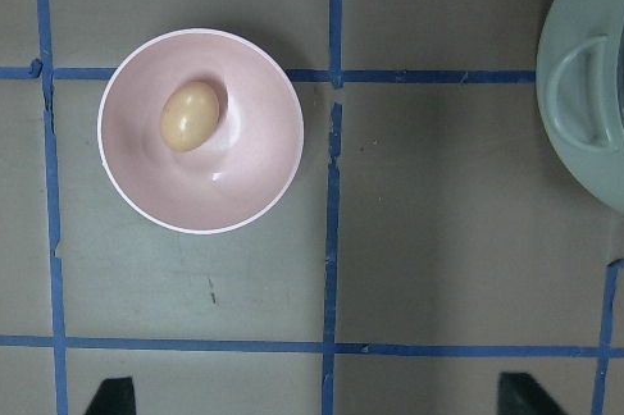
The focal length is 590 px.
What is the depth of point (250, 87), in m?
0.46
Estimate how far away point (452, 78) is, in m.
0.48
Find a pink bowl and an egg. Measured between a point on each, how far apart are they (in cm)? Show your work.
Pink bowl: at (213, 188), depth ≈ 48.2 cm
Egg: at (190, 115), depth ≈ 45.6 cm
Offset across the image ≈ 5.9 cm
Depth offset = 48.2 − 45.6 = 2.6 cm
Distance = √(offset across the image² + depth offset²) = √(5.9² + 2.6²) = 6.4 cm
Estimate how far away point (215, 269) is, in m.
0.52
